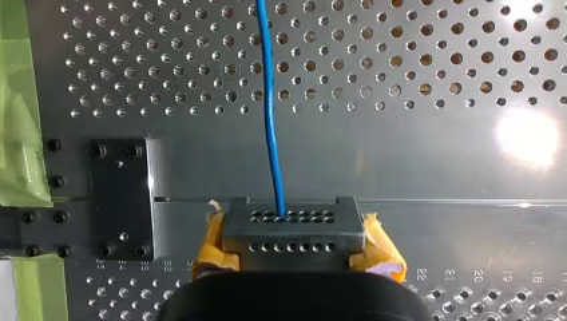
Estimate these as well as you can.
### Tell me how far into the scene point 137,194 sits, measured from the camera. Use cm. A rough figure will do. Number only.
32

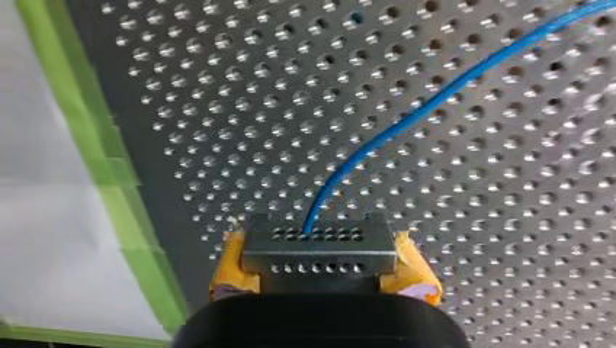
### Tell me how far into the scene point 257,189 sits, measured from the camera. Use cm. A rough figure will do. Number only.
32

